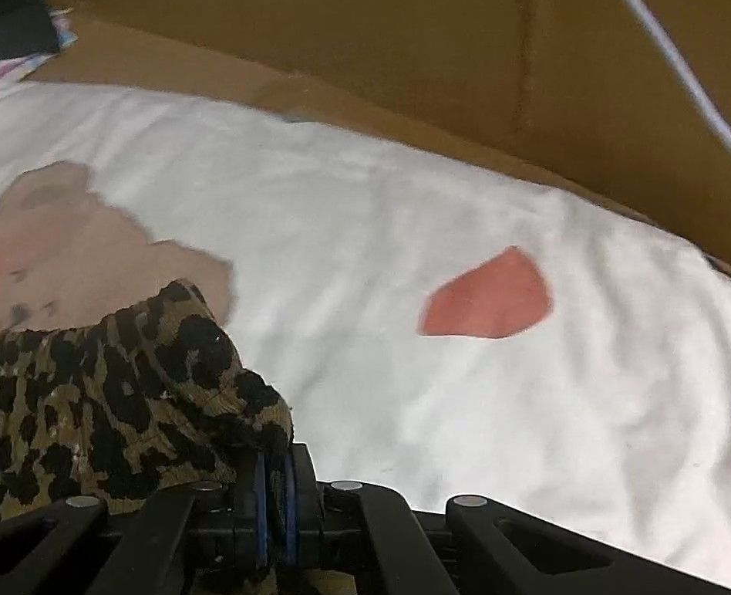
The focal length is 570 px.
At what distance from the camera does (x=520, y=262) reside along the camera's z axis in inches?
12.23

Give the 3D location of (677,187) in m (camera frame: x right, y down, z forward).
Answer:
(0.201, -0.071, 0.323)

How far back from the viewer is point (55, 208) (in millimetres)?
334

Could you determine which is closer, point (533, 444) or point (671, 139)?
point (533, 444)

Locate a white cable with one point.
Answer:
(668,56)

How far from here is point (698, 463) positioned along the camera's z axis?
0.235m

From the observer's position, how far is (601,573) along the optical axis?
0.067m

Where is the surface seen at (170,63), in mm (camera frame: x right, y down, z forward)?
(-177, -223, 487)

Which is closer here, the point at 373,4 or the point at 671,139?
the point at 671,139

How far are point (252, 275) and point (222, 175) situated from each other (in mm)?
89

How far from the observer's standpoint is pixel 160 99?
41.5cm

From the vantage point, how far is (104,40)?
1.752ft

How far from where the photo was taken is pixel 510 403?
260 mm

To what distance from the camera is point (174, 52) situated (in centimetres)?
50.4

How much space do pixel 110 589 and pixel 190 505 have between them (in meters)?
0.029

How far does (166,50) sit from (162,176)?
9.22 inches

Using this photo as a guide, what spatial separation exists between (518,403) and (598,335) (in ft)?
0.200

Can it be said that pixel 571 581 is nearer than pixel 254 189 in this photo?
Yes

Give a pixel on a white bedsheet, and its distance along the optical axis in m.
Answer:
(437, 234), 0.324 m
